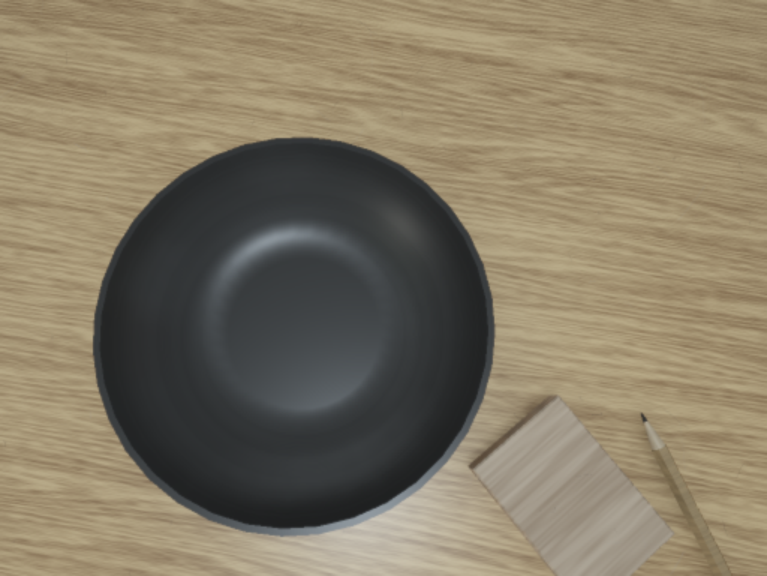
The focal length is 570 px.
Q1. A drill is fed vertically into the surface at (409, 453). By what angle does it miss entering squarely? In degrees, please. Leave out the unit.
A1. 48

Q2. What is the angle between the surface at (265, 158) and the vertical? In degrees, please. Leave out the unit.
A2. 33

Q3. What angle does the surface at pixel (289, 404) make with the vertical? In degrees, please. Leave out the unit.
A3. 90

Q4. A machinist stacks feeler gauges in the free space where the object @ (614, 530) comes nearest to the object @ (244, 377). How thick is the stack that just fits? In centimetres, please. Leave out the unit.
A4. 2.4

